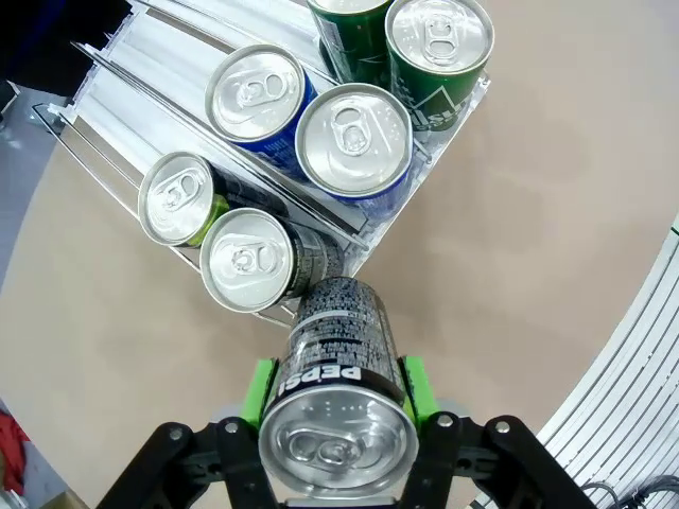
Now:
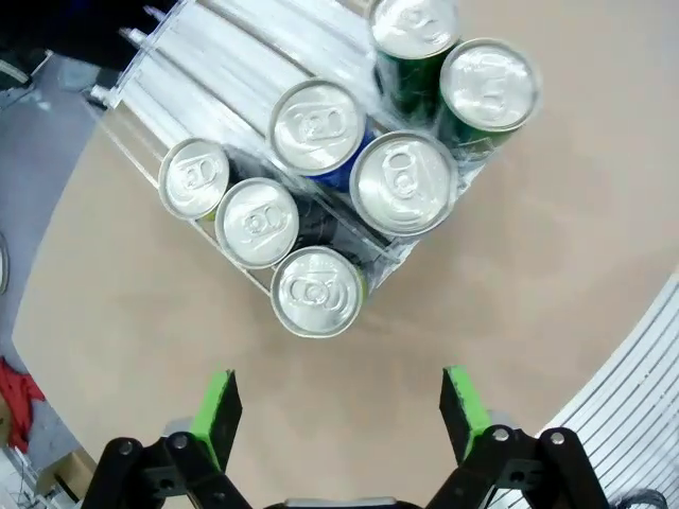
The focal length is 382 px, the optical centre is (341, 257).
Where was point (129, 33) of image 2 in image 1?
[81, 47]
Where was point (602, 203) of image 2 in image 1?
[581, 170]
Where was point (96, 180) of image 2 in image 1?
[56, 200]
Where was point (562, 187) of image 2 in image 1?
[537, 157]
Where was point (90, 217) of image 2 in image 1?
[52, 239]
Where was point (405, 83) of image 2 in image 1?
[350, 45]
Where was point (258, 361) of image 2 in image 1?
[229, 376]
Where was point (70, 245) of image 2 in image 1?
[34, 270]
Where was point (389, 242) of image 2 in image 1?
[357, 231]
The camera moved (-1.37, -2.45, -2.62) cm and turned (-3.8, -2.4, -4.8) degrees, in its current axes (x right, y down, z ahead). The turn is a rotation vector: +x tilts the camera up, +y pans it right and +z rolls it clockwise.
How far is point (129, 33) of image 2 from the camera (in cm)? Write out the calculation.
Same point in image 1: (81, 47)
Lens distortion: too large to triangulate
Estimated depth ≈ 32.2 cm
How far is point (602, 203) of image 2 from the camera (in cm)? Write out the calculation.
Same point in image 1: (581, 170)
Lens distortion: too large to triangulate
Estimated depth ≈ 28.6 cm
